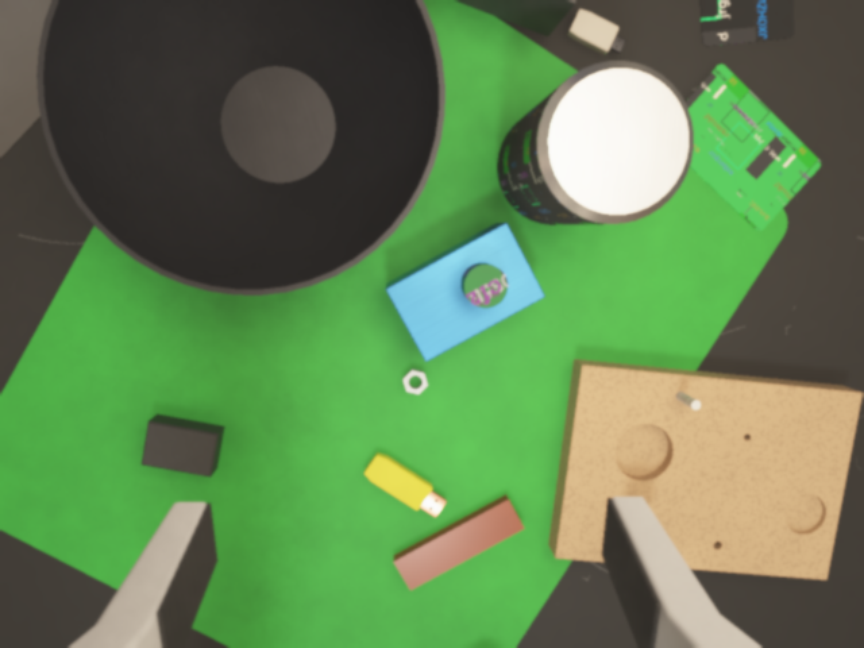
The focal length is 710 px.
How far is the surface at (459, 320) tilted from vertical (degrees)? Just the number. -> 90
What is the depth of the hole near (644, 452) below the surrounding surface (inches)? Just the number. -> 0.3
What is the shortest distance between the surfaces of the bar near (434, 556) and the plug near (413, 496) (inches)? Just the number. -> 0.4
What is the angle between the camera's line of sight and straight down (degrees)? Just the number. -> 8
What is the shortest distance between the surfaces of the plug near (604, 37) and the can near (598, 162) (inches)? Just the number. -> 1.4
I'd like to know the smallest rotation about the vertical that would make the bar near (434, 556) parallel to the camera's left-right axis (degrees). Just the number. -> 29
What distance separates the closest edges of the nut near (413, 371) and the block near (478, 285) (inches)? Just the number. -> 0.5
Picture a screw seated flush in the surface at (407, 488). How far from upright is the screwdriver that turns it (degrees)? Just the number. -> 0
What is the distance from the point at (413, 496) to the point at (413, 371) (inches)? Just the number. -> 3.0
